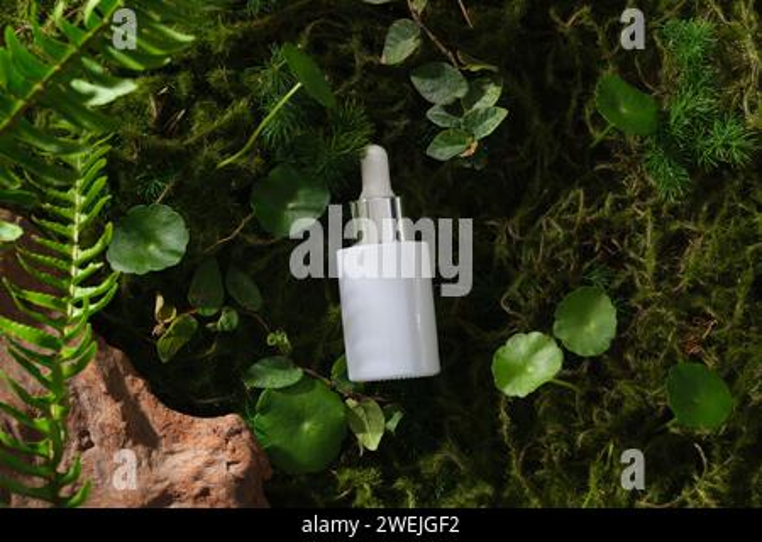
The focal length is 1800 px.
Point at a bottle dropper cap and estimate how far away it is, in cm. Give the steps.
Pixel: (383, 293)
Opposite edges: (373, 146), (395, 378)
Apparent span = √((395 − 373)² + (378 − 146)²) = 233 px
Physical span ≈ 9.2 cm
Depth = focal length × physical span ÷ apparent span = 1800 × 9.2 ÷ 233 = 71.1 cm
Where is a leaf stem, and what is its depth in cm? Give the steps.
Pixel: (261, 127)
Opposite edges: (220, 168), (300, 83)
Apparent span = √((300 − 220)² + (168 − 83)²) = 117 px
Physical span ≈ 4.6 cm
Depth = focal length × physical span ÷ apparent span = 1800 × 4.6 ÷ 117 = 70.8 cm
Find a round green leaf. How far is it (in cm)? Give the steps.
Pixel: (300, 425)
Opposite edges: (300, 473), (303, 378)
Apparent span = √((303 − 300)² + (473 − 378)²) = 95 px
Physical span ≈ 3.8 cm
Depth = focal length × physical span ÷ apparent span = 1800 × 3.8 ÷ 95 = 72.0 cm
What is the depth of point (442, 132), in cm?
72.6
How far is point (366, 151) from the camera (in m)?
0.715
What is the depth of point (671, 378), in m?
0.712
